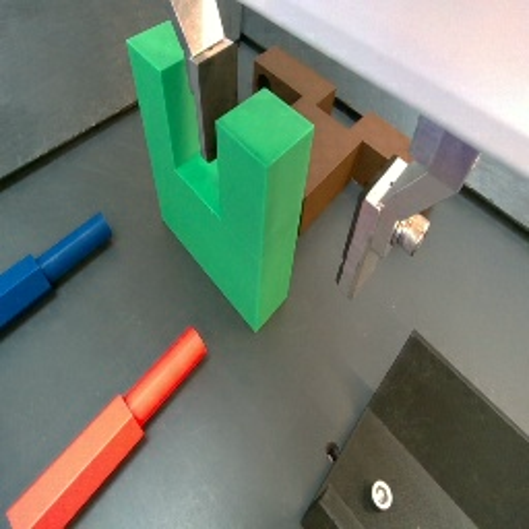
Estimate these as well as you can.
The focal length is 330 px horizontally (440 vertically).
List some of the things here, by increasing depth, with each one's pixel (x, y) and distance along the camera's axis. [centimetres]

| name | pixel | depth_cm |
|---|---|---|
| red plastic peg | [81, 470] | 14.5 |
| blue plastic peg | [29, 279] | 19.3 |
| brown plastic block | [341, 153] | 24.2 |

